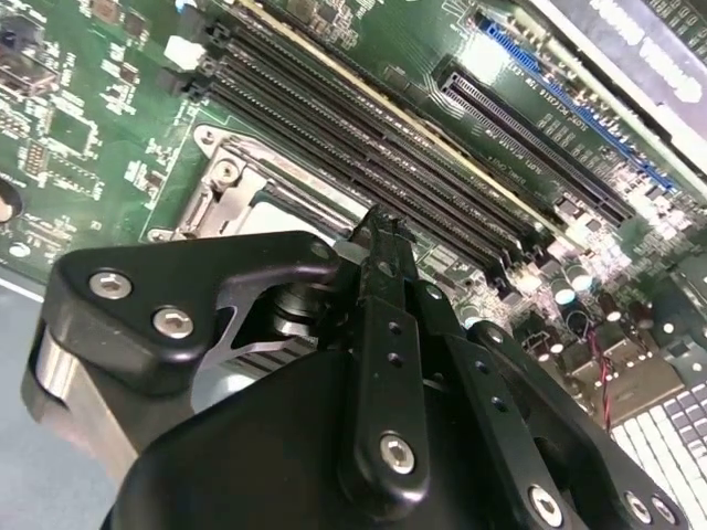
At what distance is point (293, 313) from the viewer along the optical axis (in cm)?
10.9

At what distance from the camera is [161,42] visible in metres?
0.145

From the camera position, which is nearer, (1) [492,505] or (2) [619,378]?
(1) [492,505]

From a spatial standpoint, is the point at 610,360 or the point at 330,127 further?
the point at 610,360

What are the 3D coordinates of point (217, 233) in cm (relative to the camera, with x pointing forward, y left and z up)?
(18.2, 5.6, 1.2)

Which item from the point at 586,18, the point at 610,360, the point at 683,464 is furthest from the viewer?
the point at 610,360

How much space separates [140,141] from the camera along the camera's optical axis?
0.546 ft

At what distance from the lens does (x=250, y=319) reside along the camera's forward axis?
10.6 cm

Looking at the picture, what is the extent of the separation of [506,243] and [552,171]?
3.6 centimetres

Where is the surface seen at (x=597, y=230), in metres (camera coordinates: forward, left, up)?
(0.176, -0.100, 0.013)

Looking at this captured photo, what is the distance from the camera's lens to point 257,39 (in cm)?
13.9

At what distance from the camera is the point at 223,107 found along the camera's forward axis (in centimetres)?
15.4

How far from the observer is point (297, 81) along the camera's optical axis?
0.147 meters

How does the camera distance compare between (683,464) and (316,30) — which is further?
(683,464)

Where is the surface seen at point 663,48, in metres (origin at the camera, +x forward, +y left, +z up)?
(0.076, -0.055, 0.038)

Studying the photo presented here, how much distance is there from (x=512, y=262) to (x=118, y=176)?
163 mm

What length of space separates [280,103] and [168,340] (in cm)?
10.9

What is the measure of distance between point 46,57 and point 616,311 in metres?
0.242

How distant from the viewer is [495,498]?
2.58 inches

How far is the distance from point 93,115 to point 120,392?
0.443 feet

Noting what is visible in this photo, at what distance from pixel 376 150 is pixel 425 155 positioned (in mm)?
18

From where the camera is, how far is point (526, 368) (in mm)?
106

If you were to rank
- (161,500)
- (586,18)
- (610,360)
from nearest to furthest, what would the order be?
(161,500) → (586,18) → (610,360)
